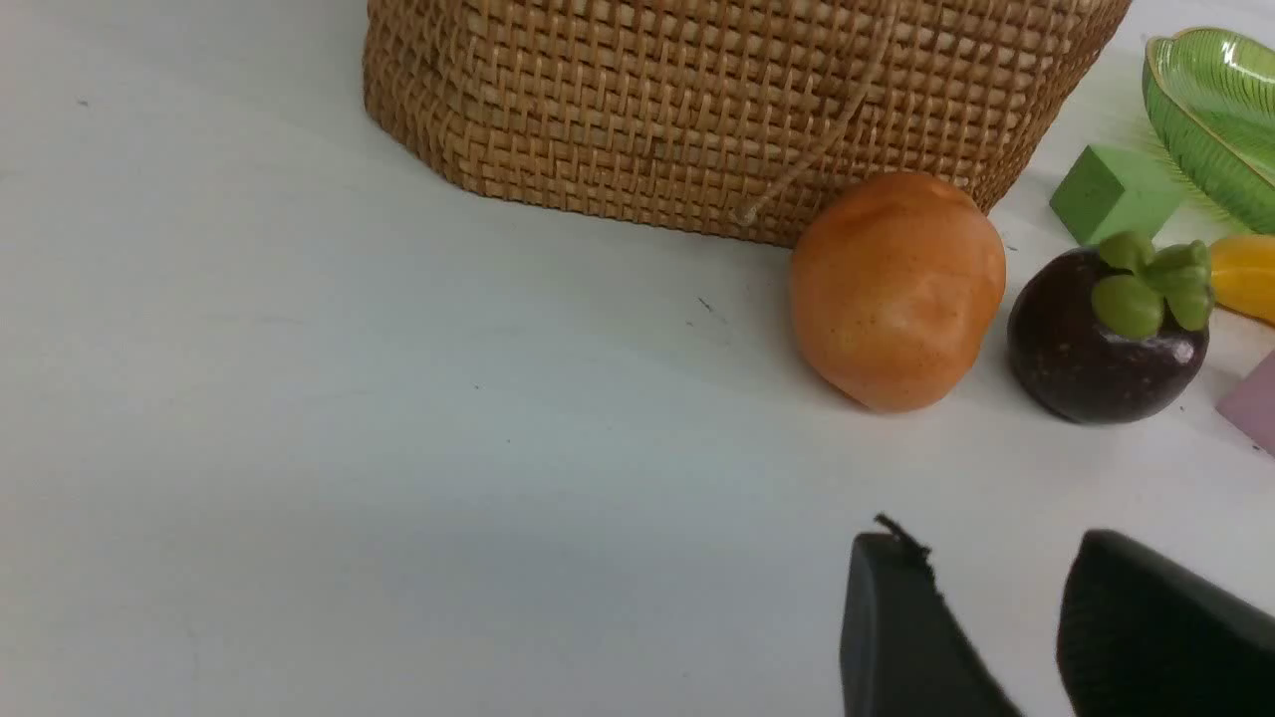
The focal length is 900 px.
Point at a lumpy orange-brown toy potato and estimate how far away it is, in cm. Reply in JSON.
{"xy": [897, 289], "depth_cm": 26.5}
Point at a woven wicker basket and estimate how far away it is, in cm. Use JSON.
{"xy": [696, 99], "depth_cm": 29.4}
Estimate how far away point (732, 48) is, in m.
0.282
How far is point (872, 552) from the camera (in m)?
0.110
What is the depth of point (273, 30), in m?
0.361
